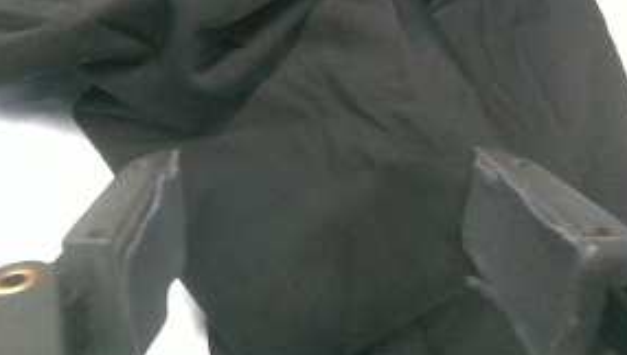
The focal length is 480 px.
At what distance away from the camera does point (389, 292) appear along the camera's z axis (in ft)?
0.507

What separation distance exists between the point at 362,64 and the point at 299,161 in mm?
50

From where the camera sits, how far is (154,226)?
0.256 ft

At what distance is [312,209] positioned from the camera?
0.525ft

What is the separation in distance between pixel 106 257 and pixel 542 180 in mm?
72

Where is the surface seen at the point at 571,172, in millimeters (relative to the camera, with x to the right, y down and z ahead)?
(96, -2, 184)

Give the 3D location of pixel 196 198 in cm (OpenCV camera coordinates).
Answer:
(-4.0, 0.7, 15.9)

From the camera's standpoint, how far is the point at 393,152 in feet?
0.579

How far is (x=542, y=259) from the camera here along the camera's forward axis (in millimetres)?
77

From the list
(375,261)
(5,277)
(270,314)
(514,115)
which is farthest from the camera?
(514,115)

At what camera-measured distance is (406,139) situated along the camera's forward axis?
179mm

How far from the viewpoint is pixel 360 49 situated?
19.0cm

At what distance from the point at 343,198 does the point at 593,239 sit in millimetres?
100

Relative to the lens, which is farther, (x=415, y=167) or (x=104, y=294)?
(x=415, y=167)

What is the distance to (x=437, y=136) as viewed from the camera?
0.595 feet

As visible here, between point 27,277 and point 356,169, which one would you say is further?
point 356,169

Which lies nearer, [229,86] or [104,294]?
[104,294]

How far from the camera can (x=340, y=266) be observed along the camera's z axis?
0.496ft

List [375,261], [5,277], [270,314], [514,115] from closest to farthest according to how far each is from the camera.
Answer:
[5,277]
[270,314]
[375,261]
[514,115]

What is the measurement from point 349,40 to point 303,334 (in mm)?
115

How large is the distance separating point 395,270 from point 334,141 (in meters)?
0.050

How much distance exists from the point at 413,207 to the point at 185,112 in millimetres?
88

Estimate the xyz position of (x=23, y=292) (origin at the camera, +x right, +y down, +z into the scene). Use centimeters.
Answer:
(-3.7, 1.5, 5.9)
